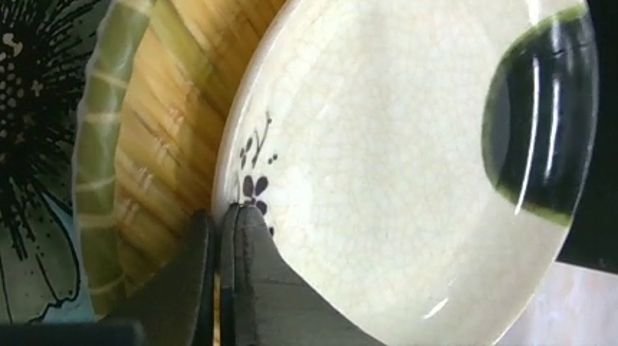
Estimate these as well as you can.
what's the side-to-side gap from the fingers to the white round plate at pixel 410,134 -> 0.057 m right
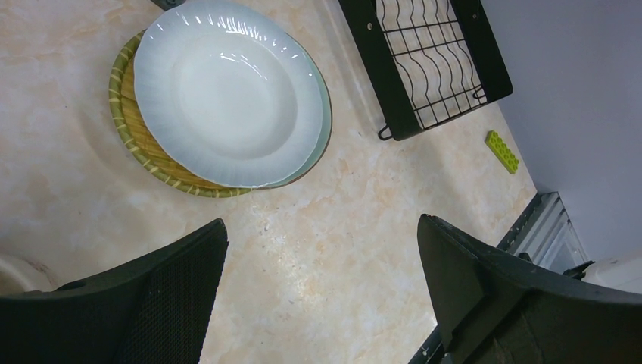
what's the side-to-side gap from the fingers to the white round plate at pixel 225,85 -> 0.104 m left
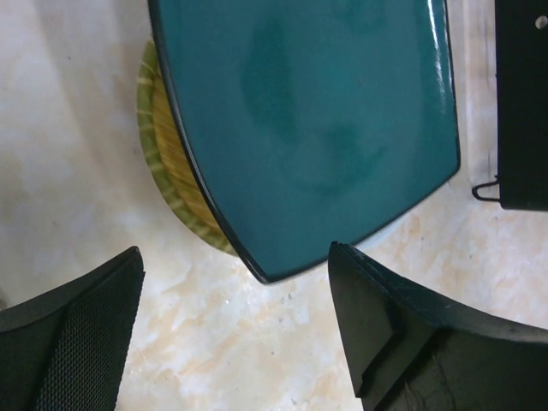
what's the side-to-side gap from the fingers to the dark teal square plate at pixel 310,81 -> 0.036 m right
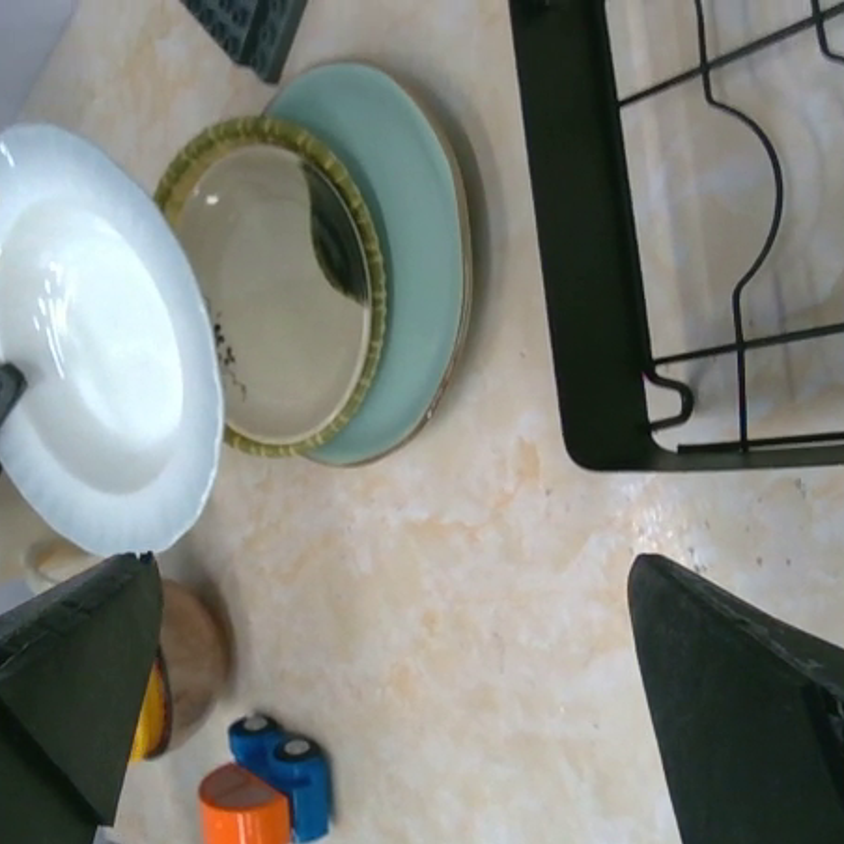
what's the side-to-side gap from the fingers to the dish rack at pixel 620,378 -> 0.076 m right
